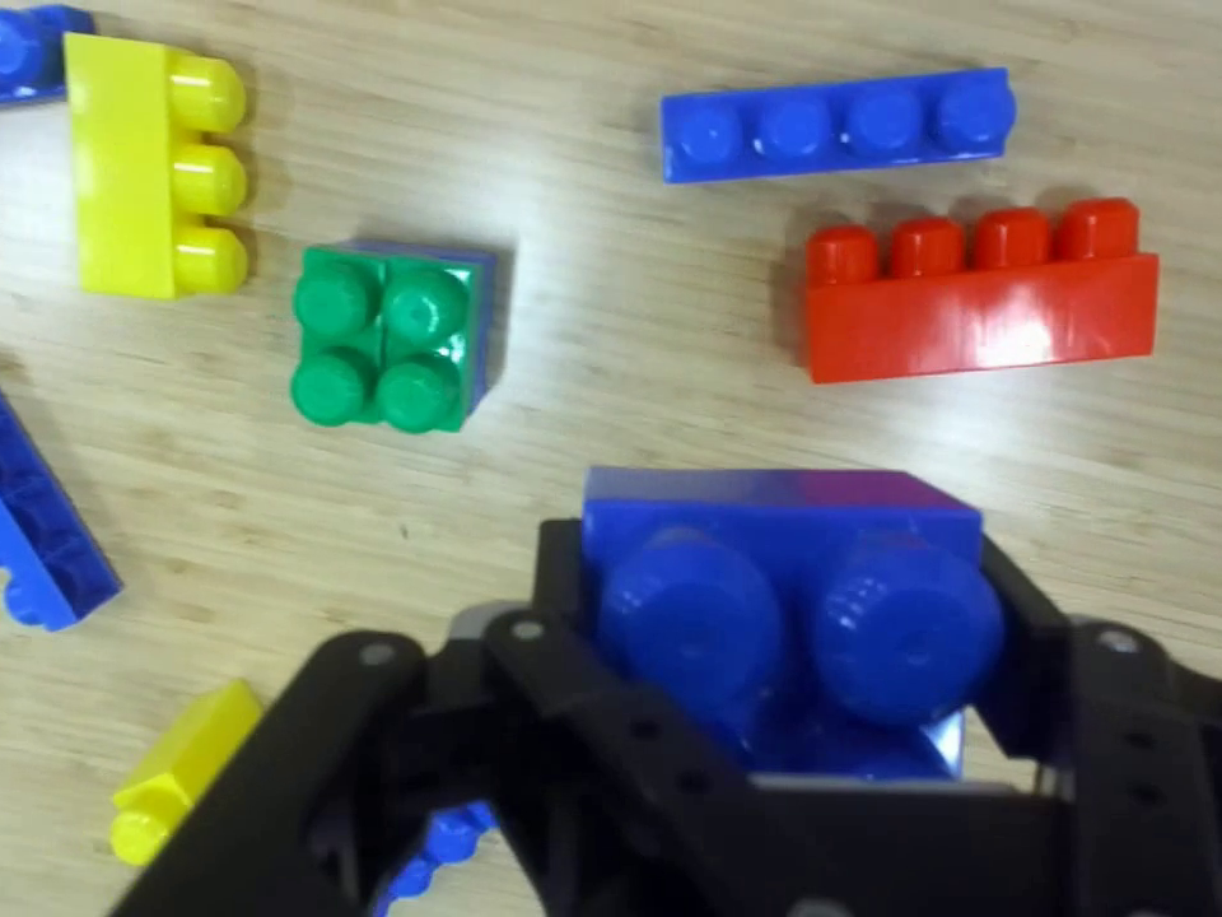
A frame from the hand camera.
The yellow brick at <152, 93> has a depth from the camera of 0.355 metres.
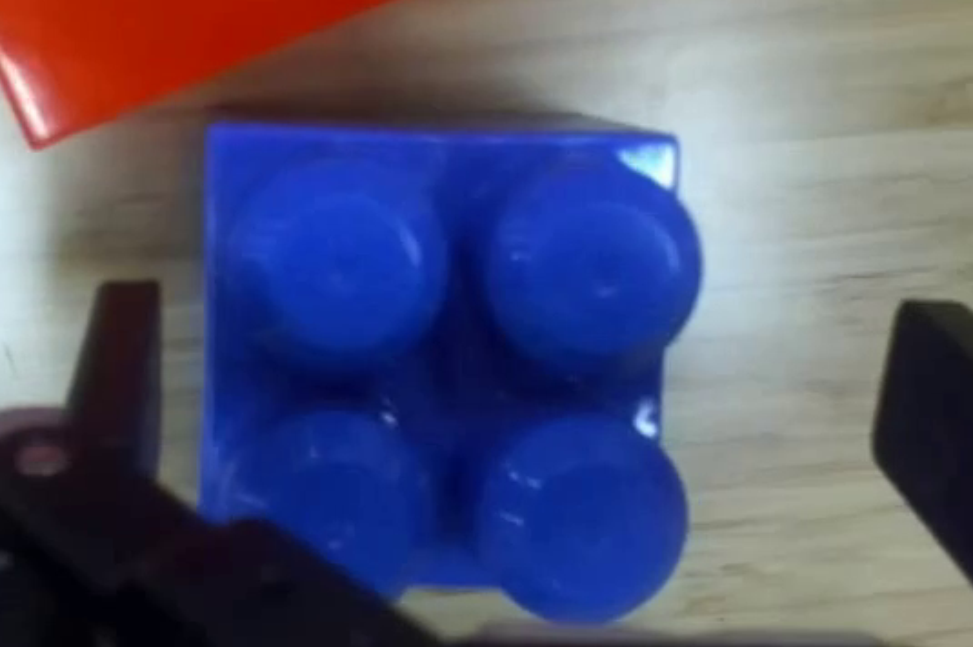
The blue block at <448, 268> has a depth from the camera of 0.162 metres.
